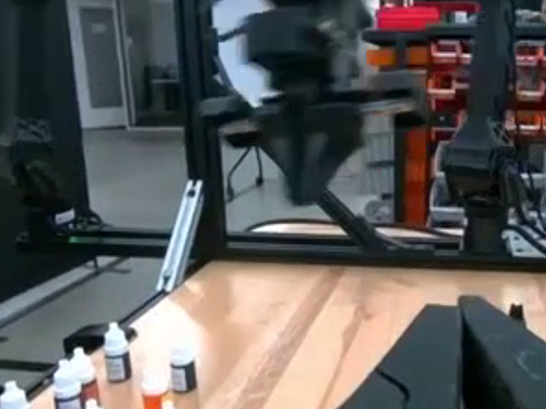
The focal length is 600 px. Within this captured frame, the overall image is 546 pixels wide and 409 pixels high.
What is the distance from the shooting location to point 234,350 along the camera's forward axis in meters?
0.565

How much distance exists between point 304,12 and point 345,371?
29.3 cm

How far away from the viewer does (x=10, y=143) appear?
0.836 meters

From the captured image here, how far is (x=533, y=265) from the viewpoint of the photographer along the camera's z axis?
69.1cm

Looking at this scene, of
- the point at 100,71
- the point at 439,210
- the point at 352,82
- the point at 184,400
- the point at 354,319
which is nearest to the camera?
the point at 352,82

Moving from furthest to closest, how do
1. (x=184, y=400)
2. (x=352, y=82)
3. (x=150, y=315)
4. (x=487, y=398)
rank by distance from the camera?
1. (x=150, y=315)
2. (x=184, y=400)
3. (x=352, y=82)
4. (x=487, y=398)

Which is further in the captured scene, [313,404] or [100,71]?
[100,71]

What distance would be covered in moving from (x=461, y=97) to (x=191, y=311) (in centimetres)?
191.4

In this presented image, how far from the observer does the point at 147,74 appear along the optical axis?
16.037ft

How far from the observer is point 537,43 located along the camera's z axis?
2061 millimetres

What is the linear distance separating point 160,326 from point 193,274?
150 mm

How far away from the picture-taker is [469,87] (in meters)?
0.693

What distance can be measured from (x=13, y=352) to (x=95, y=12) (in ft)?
10.247

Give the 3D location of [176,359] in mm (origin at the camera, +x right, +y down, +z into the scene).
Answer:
(-73, 123, 497)

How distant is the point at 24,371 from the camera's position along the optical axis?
7.618ft

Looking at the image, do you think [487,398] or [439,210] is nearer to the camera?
[487,398]

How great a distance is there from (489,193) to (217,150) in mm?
350

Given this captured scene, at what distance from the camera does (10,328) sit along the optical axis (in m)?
2.715

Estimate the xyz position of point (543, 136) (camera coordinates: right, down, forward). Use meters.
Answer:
(1.001, -0.258, 2.093)

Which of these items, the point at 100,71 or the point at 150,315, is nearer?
the point at 150,315

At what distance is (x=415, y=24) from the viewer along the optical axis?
8.009 feet

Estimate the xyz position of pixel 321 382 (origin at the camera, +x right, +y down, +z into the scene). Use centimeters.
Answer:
(4.1, 14.6, 49.4)

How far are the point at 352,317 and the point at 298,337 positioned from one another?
0.067m
